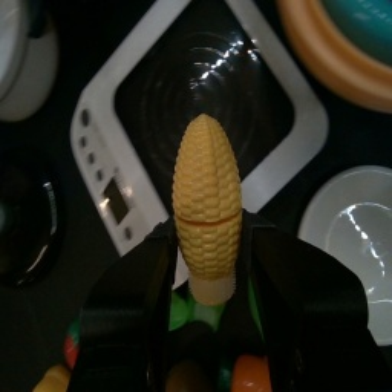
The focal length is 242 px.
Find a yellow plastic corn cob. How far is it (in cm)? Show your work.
Pixel: (204, 197)
Edge pixels: (173, 211), (241, 211)
Size in the image = 241 - 173 = 68 px
Physical size ≈ 3.5 cm
Distance from the camera = focal length × physical size / size in the image = 242 × 3.5 / 68 = 12.5 cm
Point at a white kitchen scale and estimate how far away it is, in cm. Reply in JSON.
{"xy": [259, 99], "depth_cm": 21.8}
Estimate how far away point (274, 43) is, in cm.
21.6
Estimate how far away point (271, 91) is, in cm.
21.6
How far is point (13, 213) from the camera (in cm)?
24.7
